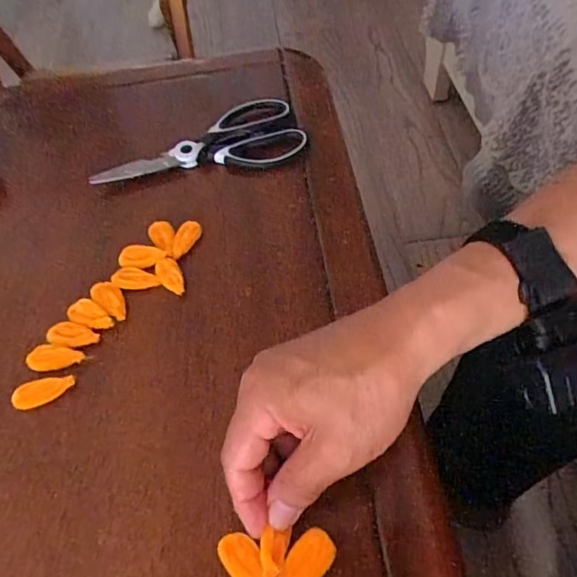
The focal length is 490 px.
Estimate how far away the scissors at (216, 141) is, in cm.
47.1
